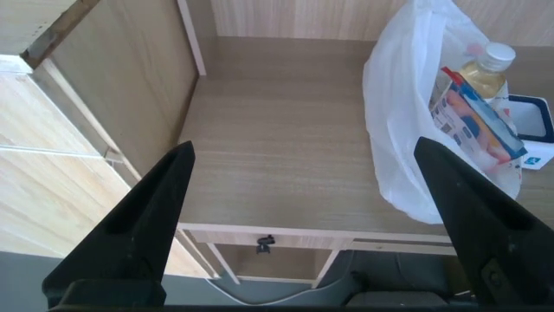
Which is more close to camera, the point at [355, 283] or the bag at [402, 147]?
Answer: The bag at [402, 147] is closer to the camera.
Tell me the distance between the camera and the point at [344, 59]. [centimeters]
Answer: The depth is 63 centimetres.
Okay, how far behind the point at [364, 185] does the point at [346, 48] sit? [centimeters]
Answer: Just about 19 centimetres.
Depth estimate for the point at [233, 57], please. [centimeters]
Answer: That's 63 centimetres.
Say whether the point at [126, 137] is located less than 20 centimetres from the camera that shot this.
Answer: No
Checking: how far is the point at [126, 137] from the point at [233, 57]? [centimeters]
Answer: The distance is about 33 centimetres.
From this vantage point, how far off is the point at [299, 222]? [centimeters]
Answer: I'd say 42 centimetres.
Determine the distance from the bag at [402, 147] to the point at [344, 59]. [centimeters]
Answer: 32 centimetres or so.
